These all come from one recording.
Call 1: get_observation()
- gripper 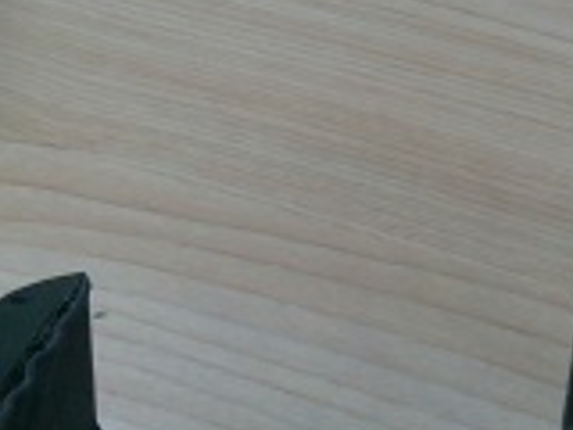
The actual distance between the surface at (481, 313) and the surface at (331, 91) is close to 7.3 cm.
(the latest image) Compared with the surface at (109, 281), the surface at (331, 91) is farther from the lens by 3.7 cm.
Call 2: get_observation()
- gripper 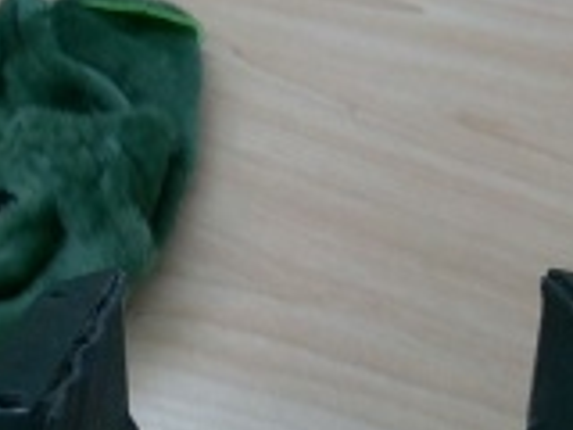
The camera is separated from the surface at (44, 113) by 23.0 cm.
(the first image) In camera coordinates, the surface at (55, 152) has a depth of 19.1 cm.
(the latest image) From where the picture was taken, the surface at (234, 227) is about 24.1 cm away.
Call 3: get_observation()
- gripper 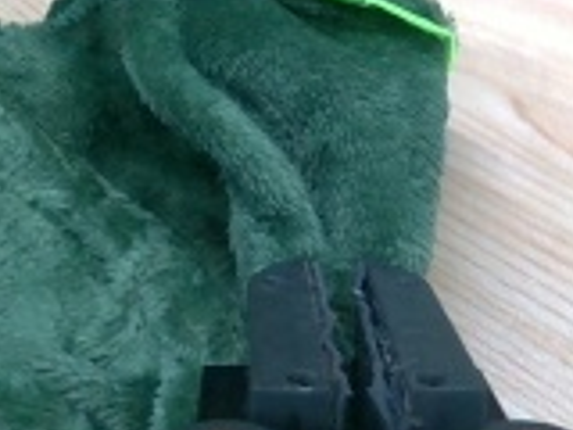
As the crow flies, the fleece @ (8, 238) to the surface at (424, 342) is 8.2 cm.
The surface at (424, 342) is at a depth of 8.3 cm.
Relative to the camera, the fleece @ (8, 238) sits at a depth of 13.5 cm.
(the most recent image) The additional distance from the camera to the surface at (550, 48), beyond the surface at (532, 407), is 4.7 cm.
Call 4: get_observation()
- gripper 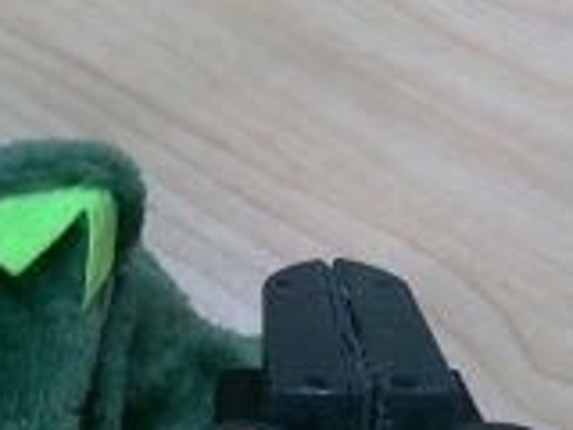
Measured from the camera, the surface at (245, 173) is 24.2 cm away.
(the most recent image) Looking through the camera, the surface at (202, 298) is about 21.3 cm away.
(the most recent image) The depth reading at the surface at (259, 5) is 29.7 cm.
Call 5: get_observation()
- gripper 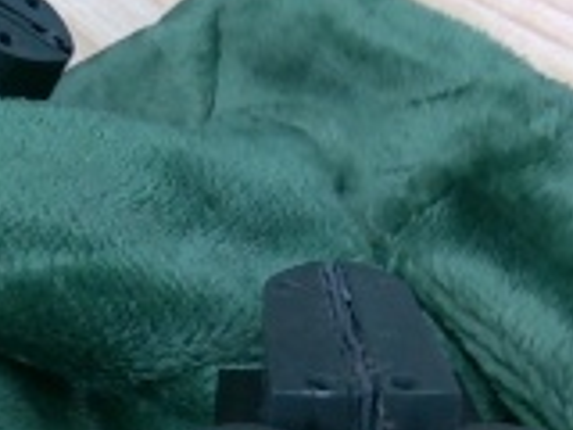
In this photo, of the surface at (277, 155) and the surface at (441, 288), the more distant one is the surface at (277, 155).
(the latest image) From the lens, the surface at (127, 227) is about 9.7 cm away.
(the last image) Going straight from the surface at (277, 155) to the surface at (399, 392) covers 5.7 cm.
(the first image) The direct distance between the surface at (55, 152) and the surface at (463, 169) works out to 9.8 cm.
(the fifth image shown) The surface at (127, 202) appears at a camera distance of 9.9 cm.
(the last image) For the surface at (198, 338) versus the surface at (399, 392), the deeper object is the surface at (198, 338).
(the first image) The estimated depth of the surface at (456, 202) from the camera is 17.8 cm.
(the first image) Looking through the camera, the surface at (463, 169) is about 18.4 cm away.
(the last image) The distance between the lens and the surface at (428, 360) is 7.8 cm.
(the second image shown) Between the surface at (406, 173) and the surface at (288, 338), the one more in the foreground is the surface at (288, 338).
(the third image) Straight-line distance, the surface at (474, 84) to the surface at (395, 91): 7.1 cm.
